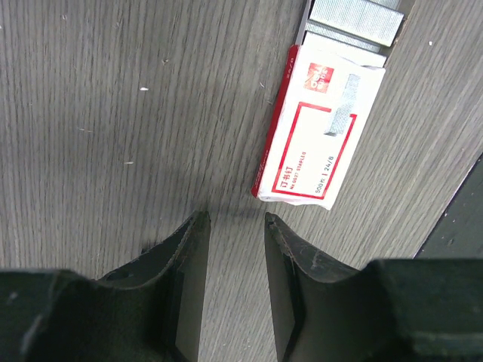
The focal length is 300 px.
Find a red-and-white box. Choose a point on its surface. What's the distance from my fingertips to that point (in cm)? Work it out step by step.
Where the fingertips would meet: pixel (235, 219), depth: about 14.9 cm
Red-and-white box: pixel (327, 92), depth: about 12.1 cm
Forward = object depth - fingertip depth = 12.1 - 14.9 = -2.8 cm
Right of the fingertips: about 3.8 cm
Down from the fingertips: about -5.5 cm
Distance = sqrt(forward^2 + right^2 + down^2) = sqrt((-2.8)^2 + 3.8^2 + (-5.5)^2) = 7.2 cm
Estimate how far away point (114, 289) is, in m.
0.042
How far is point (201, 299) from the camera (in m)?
0.121
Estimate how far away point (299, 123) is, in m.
0.124
